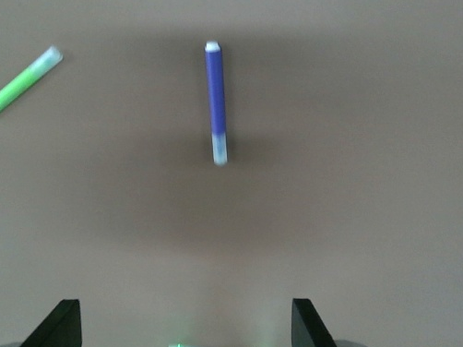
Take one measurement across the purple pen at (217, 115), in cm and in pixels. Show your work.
Physical span ≈ 14.0 cm
Edge pixels: (212, 41), (221, 165)
Span in the image = sqrt((221 - 212)^2 + (165 - 41)^2) = 124 px
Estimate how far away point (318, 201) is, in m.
0.443
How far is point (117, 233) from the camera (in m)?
0.491
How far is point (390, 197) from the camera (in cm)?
43.3
